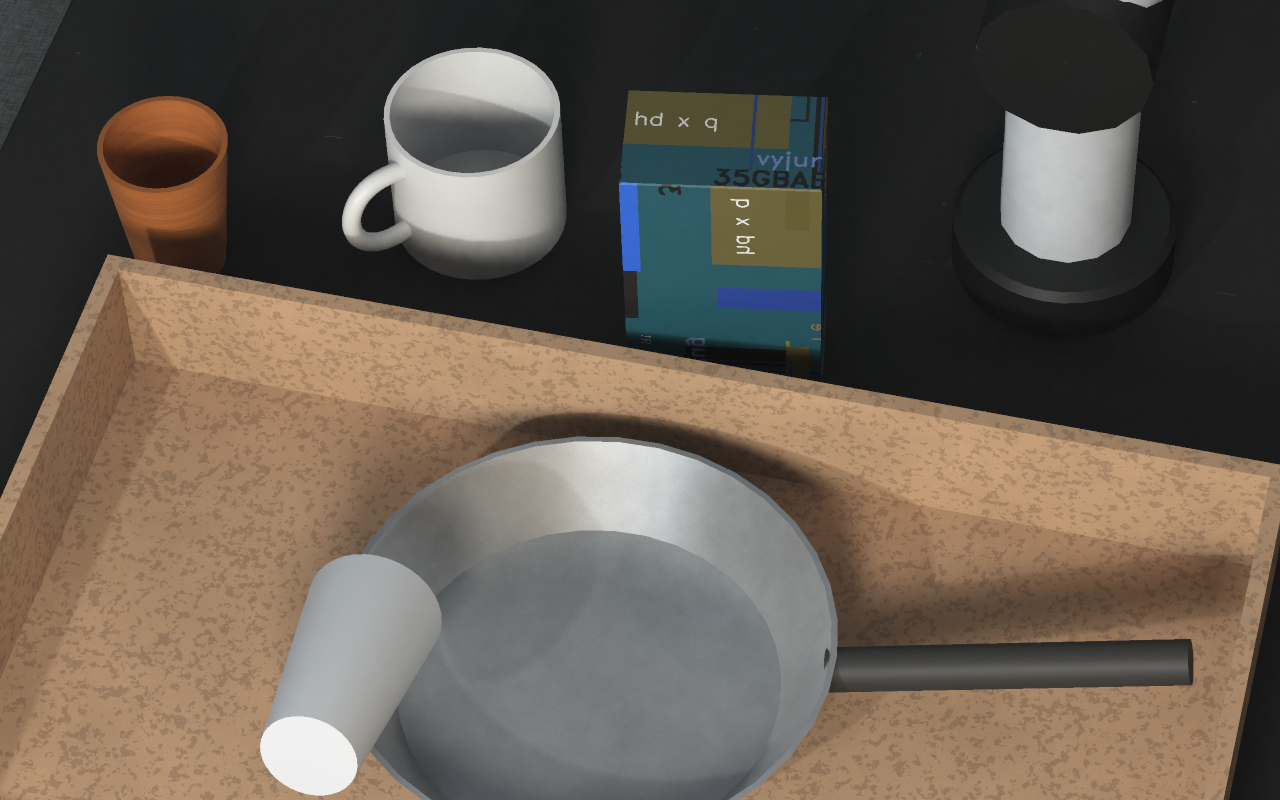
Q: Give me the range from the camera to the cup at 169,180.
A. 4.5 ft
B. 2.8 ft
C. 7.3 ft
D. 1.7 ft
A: C
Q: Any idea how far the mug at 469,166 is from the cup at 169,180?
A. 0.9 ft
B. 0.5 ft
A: B
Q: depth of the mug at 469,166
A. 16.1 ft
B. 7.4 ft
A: B
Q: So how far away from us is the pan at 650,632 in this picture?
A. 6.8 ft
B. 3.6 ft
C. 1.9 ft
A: A
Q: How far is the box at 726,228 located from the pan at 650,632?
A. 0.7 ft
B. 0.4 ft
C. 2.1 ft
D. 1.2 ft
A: A
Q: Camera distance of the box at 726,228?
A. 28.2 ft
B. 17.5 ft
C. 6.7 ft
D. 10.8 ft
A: C
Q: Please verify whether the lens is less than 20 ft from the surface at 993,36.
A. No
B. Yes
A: B
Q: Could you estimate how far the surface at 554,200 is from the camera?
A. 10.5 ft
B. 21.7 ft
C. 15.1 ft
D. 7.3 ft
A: D
